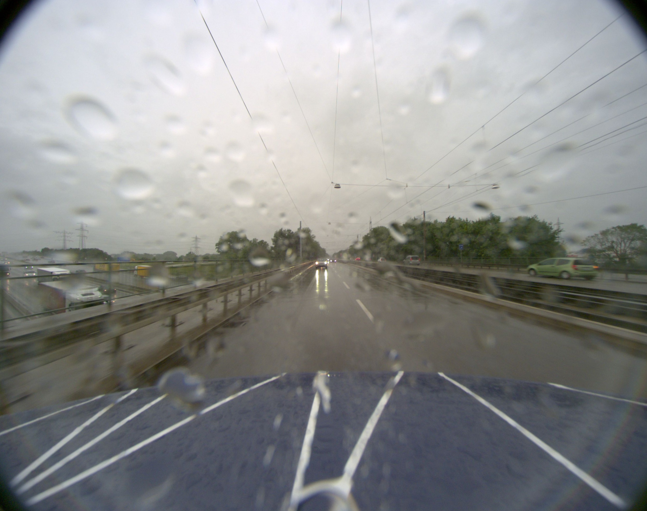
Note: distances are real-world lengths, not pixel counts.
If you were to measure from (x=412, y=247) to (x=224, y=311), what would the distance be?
59628 mm

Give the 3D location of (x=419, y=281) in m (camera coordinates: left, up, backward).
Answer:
(-5.28, -1.34, -12.71)

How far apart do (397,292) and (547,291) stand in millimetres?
5617

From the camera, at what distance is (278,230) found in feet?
230

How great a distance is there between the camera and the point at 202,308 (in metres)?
5.55

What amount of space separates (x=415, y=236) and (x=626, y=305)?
54.2 meters

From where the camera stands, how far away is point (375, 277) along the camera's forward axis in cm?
1693

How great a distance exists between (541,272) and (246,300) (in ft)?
67.0

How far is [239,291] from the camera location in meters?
8.00

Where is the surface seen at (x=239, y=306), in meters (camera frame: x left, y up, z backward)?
(2.84, -1.61, -7.59)

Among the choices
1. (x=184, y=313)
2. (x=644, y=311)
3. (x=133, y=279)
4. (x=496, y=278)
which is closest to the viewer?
(x=184, y=313)

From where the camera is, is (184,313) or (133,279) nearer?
(184,313)

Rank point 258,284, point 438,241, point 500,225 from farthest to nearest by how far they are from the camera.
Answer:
point 438,241
point 500,225
point 258,284

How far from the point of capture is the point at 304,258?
7334 cm

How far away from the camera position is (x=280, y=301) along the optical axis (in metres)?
8.78

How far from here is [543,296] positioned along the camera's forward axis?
8163 millimetres

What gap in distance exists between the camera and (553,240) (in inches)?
1935

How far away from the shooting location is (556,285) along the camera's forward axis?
11.9 meters

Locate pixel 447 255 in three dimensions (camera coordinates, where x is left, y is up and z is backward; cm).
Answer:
(-2530, 62, -4672)

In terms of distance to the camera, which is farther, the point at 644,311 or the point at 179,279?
the point at 179,279

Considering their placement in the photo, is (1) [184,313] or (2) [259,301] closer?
(1) [184,313]

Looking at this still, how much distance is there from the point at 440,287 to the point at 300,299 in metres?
6.83

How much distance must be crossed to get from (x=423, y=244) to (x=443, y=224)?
20.8ft
